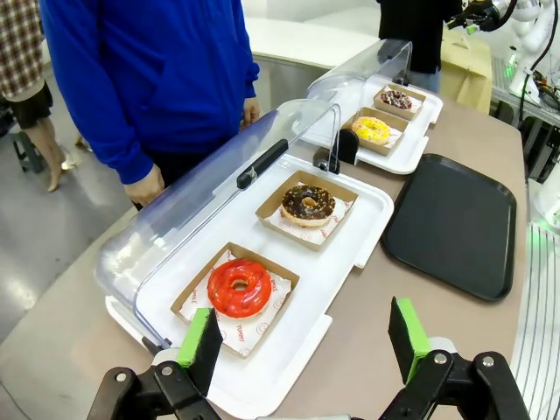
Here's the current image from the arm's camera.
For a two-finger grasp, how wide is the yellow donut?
9.5 cm
